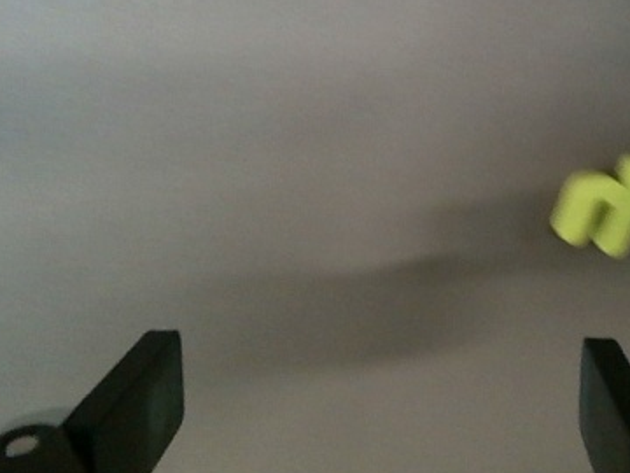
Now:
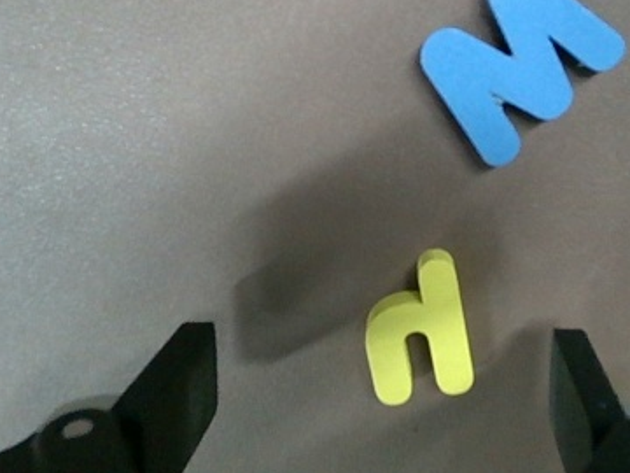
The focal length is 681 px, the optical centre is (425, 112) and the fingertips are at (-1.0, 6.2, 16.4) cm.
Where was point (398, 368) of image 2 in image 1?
[580, 219]
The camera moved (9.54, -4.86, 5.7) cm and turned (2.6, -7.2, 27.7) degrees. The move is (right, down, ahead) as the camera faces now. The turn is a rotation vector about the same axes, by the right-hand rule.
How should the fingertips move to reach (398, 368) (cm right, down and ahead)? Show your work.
In image 1: (580, 219)
Lens distortion: small
Without the rotation = (580, 219) rotated by (-2.6, 7.2, -27.7) degrees = (713, 145)
Parallax in x = 713 − 398 = 315 px
Pixels from centre = 713 − 425 = 288 px
Depth = (focal length × move right − pixels from centre × move ahead) / parallax = (681 × 9.54 − 288 × 5.7) / 315 = (6496.74 − 1641.6) / 315 = 4855.14 / 315 = 15.4 cm
Right of the camera = (x − centre x) × depth / focal length = (398 − 425) × 15.4 / 681 = -0.6 cm
Down from the camera = (y − centre y) × depth / focal length = (368 − 112) × 15.4 / 681 = 5.8 cm
From the fingertips = (right, down, depth) − fingertips = (-0.6, 5.8, 15.4) − (-1.0, 6.2, 16.4) = (0.4, -0.4, -1.0) cm
Is that point where the fingertips would close? yes
